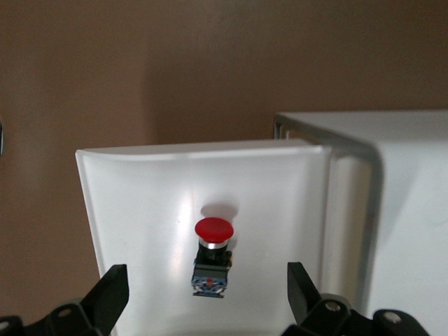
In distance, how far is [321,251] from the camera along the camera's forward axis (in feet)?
0.94

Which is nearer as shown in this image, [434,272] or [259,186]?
[434,272]

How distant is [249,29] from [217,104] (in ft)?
0.37

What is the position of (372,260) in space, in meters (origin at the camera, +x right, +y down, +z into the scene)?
(0.092, 0.057, 0.167)

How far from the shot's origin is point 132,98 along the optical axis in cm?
40.1

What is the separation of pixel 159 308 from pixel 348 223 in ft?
0.79

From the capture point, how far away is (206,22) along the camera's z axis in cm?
37.4

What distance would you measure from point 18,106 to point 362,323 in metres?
0.49

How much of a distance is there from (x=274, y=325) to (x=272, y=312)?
24 mm

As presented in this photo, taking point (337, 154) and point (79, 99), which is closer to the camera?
point (337, 154)

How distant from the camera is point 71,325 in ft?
0.31

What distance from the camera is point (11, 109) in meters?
0.40

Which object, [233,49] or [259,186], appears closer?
[259,186]

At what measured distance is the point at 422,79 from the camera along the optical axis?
39.4 cm

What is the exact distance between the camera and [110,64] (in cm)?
38.8

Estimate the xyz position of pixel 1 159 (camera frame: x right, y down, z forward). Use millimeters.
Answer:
(-353, -16, 423)

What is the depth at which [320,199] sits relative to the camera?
271 mm
